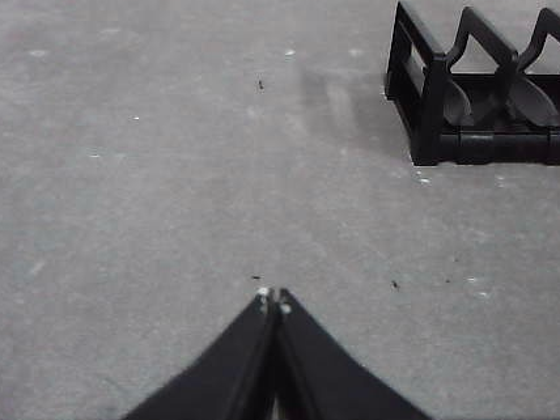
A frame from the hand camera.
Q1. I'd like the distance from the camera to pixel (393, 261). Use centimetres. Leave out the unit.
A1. 32.4

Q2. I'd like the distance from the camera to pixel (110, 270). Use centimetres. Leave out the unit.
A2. 31.1

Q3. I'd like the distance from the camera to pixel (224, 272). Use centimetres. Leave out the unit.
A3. 31.2

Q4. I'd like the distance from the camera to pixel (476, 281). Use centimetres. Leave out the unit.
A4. 31.3

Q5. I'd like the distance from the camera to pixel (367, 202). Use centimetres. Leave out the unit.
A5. 37.0

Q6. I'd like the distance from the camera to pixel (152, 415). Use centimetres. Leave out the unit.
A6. 8.1

